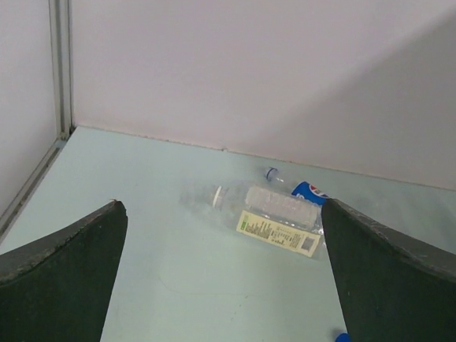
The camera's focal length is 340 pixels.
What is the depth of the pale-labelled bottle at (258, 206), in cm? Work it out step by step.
Actual span: about 9.7 cm
Opposite edges: (248, 235), (266, 185)
Apparent span = sqrt((266 - 248)^2 + (235 - 185)^2) = 53 px
Depth = focal length * actual span / apparent span = 340 * 9.7 / 53 = 62.2 cm
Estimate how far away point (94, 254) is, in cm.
11.4
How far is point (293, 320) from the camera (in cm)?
49.6
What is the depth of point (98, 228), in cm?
11.8
